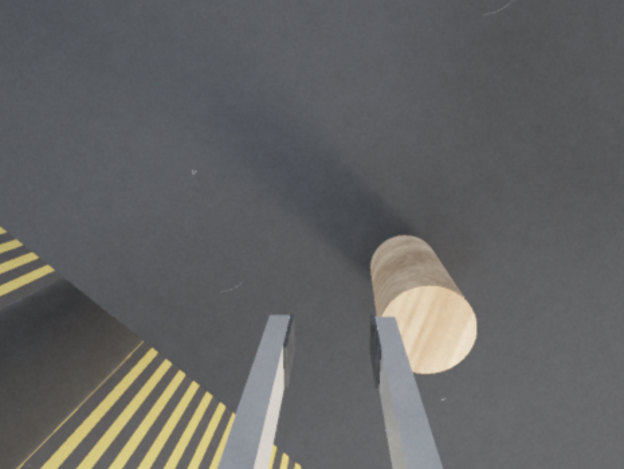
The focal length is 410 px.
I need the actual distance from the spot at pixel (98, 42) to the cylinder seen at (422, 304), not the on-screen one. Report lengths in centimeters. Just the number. 16.3
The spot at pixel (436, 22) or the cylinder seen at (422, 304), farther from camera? spot at pixel (436, 22)
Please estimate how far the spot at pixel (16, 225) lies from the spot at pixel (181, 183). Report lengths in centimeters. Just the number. 8.2
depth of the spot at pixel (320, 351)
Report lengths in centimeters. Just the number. 19.8
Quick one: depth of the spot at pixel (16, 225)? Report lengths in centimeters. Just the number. 19.6
